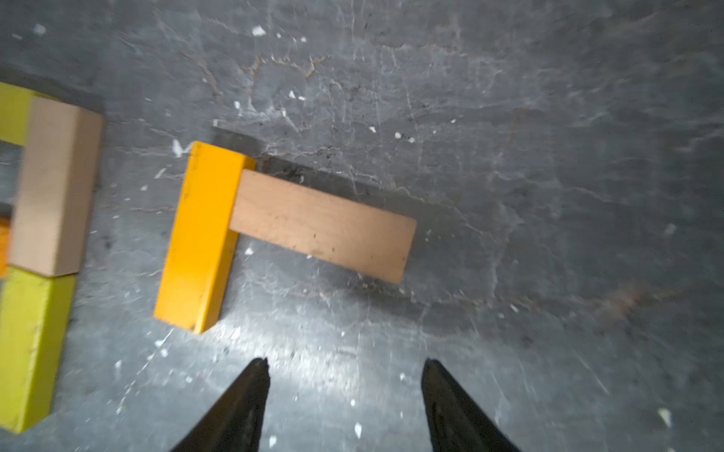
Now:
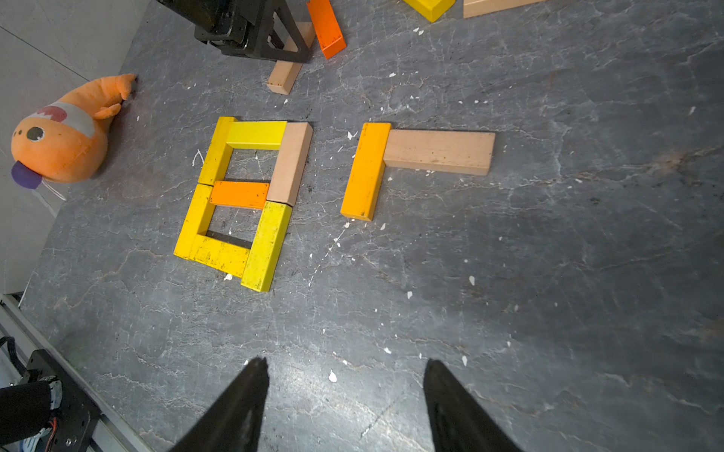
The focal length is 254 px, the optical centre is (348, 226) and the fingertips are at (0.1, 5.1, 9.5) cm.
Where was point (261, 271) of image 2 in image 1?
[17, 399]
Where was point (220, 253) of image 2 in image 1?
out of view
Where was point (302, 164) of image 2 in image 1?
[86, 192]
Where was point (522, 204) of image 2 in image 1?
[437, 331]
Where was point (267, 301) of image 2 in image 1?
[50, 430]
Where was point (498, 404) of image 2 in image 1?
out of view
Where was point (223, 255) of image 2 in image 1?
out of view
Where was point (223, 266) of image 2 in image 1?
out of view
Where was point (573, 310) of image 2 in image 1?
out of view
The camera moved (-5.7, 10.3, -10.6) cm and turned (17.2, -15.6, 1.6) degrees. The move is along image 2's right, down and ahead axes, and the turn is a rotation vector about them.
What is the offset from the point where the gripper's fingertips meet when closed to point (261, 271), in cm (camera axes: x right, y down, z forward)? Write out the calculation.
Match in image 1: (17, 399)
Lens distortion: small
Without the rotation = (17, 399) rotated by (-17.2, 15.6, -1.6) degrees = (109, 473)
Shift in y = 473 - 271 = 202 px
Pixels from centre = 473 - 226 = 247 px
Depth = (focal length · move down - pixels from centre · move ahead) / shift = (254 · 10.3 - 247 · (-10.6)) / 202 = (2616.2 - (-2618.2)) / 202 = 5234.4 / 202 = 25.9 cm
Right of the camera ≈ -8.9 cm
Down from the camera ≈ 4.3 cm
From the fingertips = (right, down, depth) - fingertips = (-8.9, 4.3, 25.9) - (0.1, 5.1, 9.5) = (-9.0, -0.8, 16.4) cm
Is that point where the fingertips would close? no
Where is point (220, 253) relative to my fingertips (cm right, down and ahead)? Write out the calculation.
Match in image 1: out of view, so can't triangulate
Depth by eye ≈ 29.2 cm
Right of the camera ≈ -14.8 cm
Down from the camera ≈ 2.9 cm
From the fingertips = (right, down, depth) - fingertips = (-14.8, 2.9, 29.2) - (0.1, 5.1, 9.5) = (-14.9, -2.2, 19.7) cm
Is that point where the fingertips would close? no
